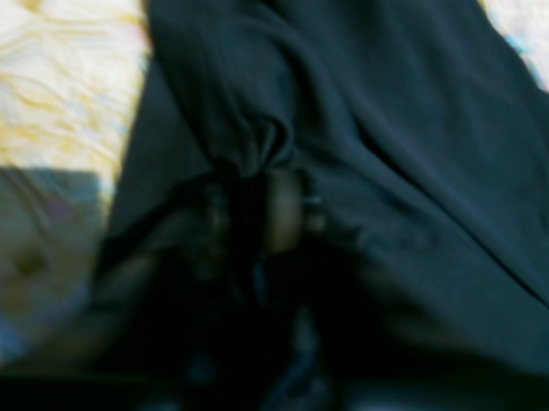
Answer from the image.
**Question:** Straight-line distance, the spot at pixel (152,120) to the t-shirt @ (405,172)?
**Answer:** About 117mm.

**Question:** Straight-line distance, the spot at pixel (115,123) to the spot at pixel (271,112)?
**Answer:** About 54mm.

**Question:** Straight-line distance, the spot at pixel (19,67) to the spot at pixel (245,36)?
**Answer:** About 74mm.

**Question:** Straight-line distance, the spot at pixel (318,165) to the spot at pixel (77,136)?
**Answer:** About 90mm.

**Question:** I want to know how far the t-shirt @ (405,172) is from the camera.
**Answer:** About 153mm.

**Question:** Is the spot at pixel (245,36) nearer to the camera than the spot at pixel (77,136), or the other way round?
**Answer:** The spot at pixel (77,136).

